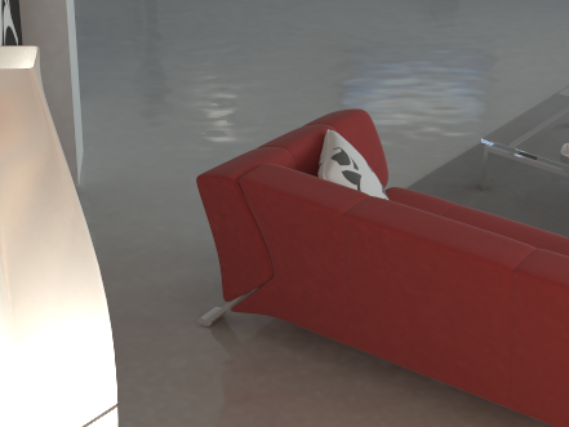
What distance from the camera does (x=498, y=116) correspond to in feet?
20.5

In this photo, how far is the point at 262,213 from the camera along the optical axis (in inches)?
153

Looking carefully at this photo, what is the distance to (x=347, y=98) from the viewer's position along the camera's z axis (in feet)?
21.0

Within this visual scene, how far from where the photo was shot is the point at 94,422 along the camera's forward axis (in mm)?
2236

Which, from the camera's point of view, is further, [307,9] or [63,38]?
[307,9]

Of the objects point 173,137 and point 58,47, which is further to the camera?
point 173,137

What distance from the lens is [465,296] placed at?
3.54 metres

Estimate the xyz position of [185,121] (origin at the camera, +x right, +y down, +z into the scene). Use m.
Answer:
(-0.53, -0.49, 6.08)

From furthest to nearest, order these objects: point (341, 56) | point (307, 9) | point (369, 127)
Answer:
point (307, 9), point (341, 56), point (369, 127)

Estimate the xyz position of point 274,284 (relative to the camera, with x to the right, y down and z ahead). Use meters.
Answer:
(-0.04, 0.25, 4.05)

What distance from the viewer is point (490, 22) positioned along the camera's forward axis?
765 cm

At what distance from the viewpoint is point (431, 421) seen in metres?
3.91

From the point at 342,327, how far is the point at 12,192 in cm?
218

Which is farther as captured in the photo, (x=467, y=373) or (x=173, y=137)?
(x=173, y=137)

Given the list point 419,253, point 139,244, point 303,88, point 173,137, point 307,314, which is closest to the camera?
point 419,253

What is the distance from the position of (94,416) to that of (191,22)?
18.2 ft

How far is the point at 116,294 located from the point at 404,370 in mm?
1202

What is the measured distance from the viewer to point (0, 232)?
1950 millimetres

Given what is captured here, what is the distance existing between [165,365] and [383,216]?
106cm

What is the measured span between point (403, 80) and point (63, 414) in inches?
189

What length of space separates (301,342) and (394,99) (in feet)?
8.04

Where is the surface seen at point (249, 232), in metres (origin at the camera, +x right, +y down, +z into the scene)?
(-0.12, 0.07, 3.98)

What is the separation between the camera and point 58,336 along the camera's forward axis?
2084mm
